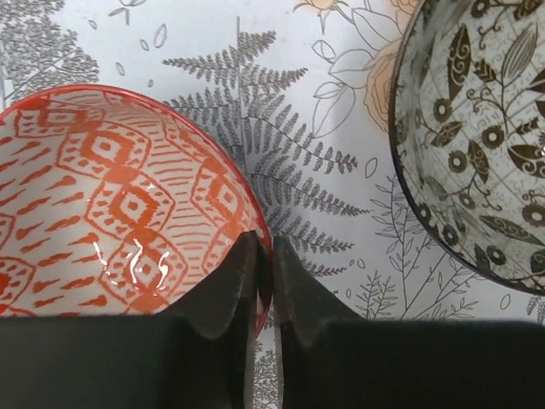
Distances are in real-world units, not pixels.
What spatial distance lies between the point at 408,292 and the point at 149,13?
0.17 metres

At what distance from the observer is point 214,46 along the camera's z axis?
16.9 cm

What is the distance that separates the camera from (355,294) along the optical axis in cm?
19.8

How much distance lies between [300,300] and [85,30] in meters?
0.15

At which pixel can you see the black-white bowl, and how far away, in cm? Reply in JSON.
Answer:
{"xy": [529, 128], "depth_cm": 15.4}

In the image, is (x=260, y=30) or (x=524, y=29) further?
(x=260, y=30)

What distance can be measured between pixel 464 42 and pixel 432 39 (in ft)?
0.07

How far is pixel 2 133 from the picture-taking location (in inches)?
5.47

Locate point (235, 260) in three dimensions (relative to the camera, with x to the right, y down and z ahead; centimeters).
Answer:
(-1.0, 1.6, 11.6)

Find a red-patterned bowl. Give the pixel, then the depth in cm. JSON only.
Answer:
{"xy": [100, 207], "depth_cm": 18.2}

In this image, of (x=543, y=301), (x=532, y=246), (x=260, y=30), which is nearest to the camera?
(x=532, y=246)

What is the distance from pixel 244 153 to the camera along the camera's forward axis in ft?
0.60

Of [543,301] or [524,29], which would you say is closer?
[524,29]

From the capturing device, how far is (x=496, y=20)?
0.14 m

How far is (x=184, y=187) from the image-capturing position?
17.9cm

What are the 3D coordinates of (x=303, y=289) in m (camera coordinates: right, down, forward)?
(0.007, 0.019, 0.094)

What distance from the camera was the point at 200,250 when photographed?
0.19 m

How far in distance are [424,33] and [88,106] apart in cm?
11.1

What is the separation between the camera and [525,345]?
3.3 centimetres
